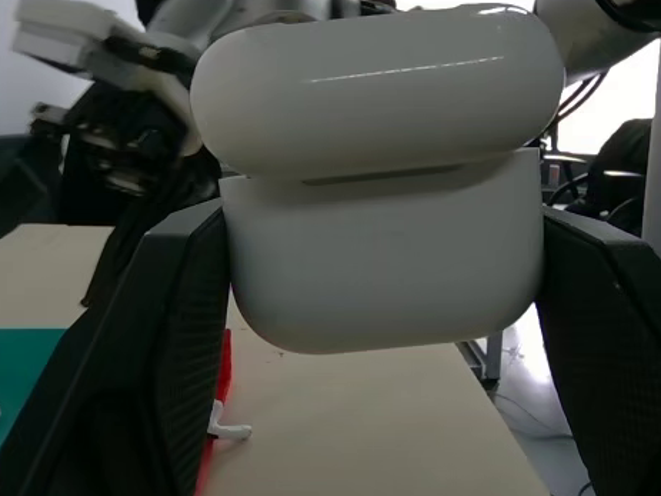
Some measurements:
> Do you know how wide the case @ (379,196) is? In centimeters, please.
2.7
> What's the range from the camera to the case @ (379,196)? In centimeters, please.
8.5
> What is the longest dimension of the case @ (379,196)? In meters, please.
0.049
